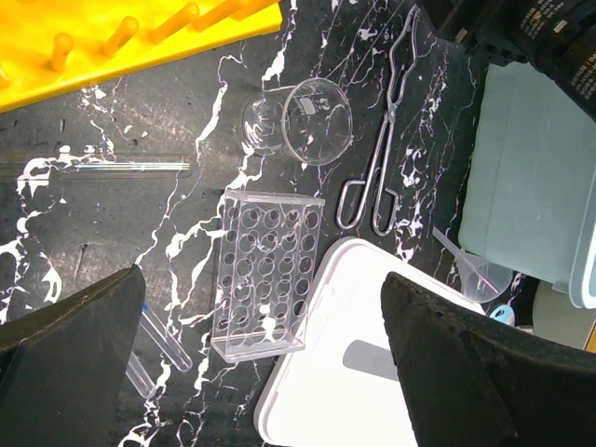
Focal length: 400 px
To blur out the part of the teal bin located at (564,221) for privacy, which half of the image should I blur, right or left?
right
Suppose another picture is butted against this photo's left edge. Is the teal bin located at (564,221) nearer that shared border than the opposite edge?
no
